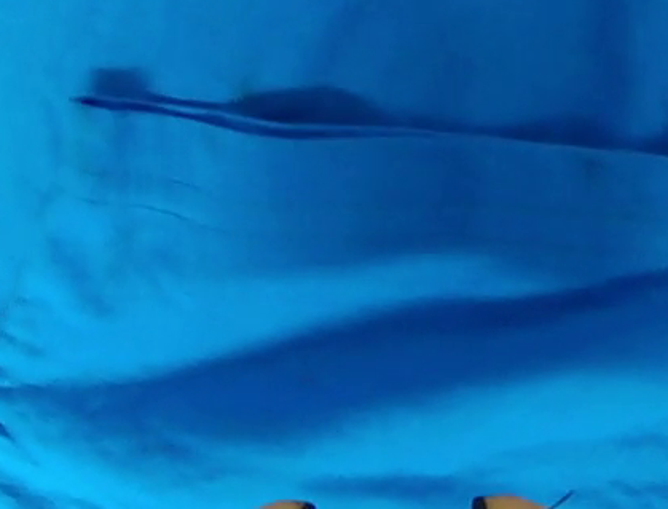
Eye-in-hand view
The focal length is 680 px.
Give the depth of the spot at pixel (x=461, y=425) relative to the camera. 0.146 metres.
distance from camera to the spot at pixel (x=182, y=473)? 0.156 metres.
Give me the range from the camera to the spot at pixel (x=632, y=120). 0.125 metres.
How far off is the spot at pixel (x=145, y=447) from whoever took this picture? 0.154 metres.
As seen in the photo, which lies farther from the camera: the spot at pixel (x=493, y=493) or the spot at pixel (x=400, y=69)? The spot at pixel (x=493, y=493).
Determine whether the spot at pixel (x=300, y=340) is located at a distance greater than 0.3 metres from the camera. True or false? False.
